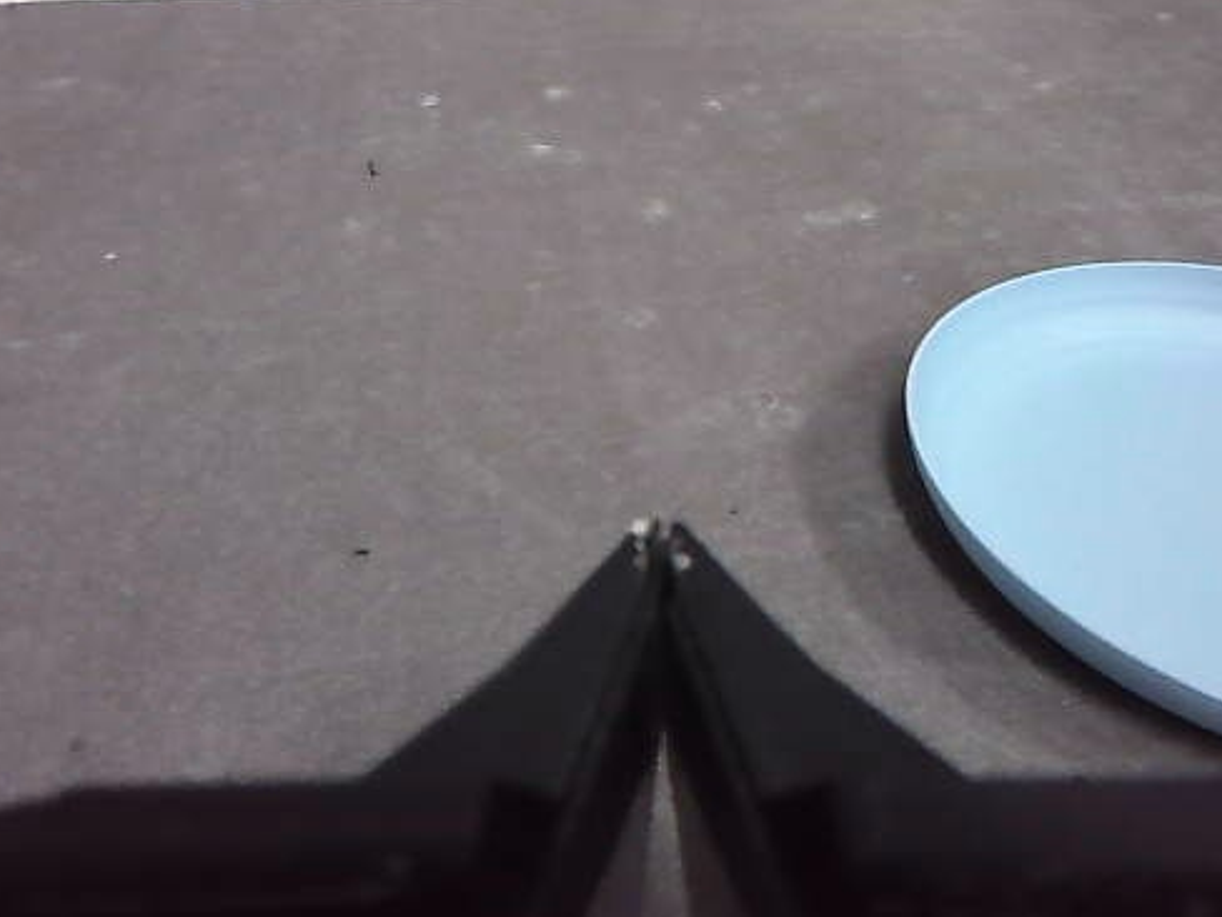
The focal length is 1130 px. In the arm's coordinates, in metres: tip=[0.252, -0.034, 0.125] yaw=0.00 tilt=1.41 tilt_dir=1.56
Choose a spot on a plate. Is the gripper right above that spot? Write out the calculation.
Plate: at (1208, 479)
Going straight down, the gripper lands: below the picture
Gap right in the picture ≈ 0.158 m
Gap up in the picture ≈ 0.158 m
Picture right, in the arm's axes = (cos(yaw), sin(yaw)) = (cos(0.00), sin(0.00)) = (1.000, 0.000)
Picture up, in the arm's axes = (-sin(yaw), cos(yaw)) = (0.000, 1.000)
Move = gap right × picture right + gap up × picture up = 0.158 × (1.000, 0.000) + 0.158 × (0.000, 1.000) = (0.158, 0.158) m
Target = tip + move = (0.252, -0.034) + (0.158, 0.158) = (0.410, 0.124) m
Length of the move = √(0.158² + 0.158²) = 0.223 m
Lined up (within 0.02 m)? 0.223 ≥ 0.02, so no
